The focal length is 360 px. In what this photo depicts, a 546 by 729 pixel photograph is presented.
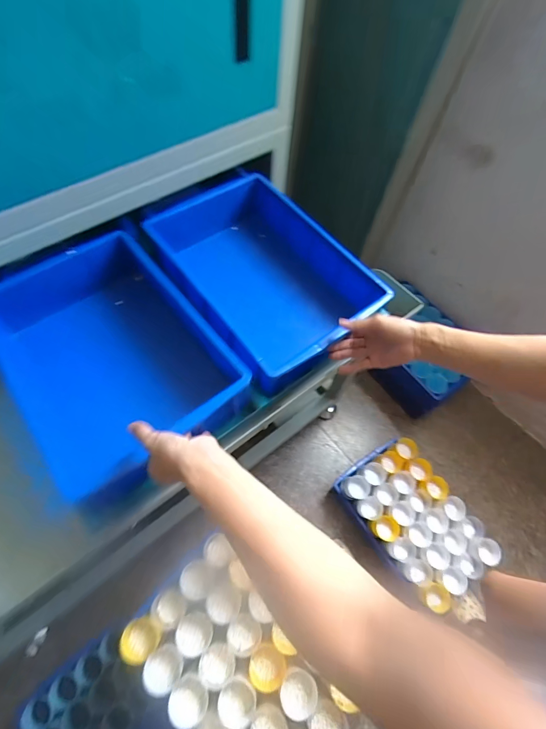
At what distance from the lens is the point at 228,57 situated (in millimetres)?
564

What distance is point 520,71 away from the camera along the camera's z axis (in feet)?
2.50

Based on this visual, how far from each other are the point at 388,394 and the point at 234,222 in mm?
823

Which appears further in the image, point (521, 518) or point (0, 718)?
point (521, 518)

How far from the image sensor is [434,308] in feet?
3.89

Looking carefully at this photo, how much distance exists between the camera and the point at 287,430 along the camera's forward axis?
1121 millimetres

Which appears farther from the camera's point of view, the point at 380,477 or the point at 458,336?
the point at 380,477

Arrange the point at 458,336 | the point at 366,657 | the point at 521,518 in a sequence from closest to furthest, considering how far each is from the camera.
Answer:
the point at 366,657 → the point at 458,336 → the point at 521,518

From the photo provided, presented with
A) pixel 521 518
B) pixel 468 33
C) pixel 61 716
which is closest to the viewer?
pixel 468 33

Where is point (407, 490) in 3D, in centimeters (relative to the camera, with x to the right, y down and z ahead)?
(37.8, 35.4, 100.5)

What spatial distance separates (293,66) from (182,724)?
1.08 metres

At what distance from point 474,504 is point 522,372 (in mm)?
893

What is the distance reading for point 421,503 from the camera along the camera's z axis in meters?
0.99

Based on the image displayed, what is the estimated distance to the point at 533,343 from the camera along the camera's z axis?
1.357 feet

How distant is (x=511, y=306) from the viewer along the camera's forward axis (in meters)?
1.12

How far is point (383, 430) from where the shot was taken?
1.24 meters

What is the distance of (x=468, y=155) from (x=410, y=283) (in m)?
0.41

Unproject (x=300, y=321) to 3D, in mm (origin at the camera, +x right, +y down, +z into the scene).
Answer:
(55, -87, 718)

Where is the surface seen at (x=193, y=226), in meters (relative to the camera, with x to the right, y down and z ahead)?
(-0.164, -0.284, 0.736)

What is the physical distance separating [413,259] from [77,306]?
1015mm

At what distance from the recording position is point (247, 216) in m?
0.79

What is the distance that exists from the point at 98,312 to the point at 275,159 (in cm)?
50.9
